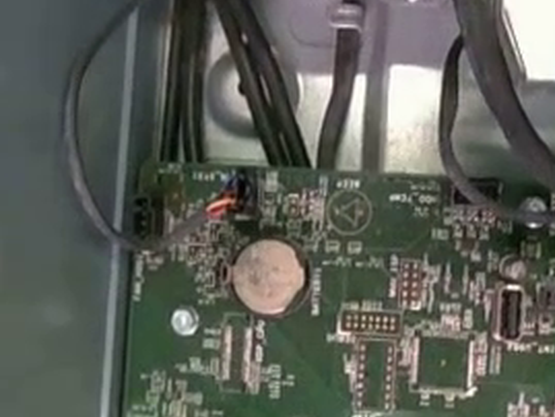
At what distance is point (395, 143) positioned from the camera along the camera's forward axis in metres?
0.24

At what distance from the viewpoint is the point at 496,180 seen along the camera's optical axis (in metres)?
0.22

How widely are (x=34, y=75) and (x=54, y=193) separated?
28mm

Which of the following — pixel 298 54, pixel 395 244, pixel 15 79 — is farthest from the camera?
pixel 298 54

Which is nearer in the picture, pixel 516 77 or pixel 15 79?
pixel 516 77

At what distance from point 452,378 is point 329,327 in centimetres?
3.7

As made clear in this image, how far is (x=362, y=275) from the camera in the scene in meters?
0.22

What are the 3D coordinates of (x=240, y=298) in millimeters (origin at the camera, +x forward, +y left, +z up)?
(224, 10, -24)

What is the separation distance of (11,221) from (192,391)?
77 mm

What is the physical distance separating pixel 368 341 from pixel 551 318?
0.05 m

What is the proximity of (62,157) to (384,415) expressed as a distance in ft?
0.35

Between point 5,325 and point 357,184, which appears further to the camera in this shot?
point 357,184

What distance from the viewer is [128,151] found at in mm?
233

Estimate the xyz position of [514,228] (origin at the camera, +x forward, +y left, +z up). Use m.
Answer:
(0.217, -0.064, -0.005)

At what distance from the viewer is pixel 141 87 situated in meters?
0.24

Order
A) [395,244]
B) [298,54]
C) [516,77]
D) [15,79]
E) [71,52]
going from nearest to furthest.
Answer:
1. [516,77]
2. [15,79]
3. [71,52]
4. [395,244]
5. [298,54]

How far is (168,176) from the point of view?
0.24m

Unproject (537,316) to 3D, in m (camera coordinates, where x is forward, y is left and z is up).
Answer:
(0.214, -0.070, -0.029)

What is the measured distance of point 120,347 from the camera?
0.775 ft

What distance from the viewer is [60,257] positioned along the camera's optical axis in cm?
20.3

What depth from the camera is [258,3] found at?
0.25m

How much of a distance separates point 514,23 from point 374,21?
10.4 centimetres
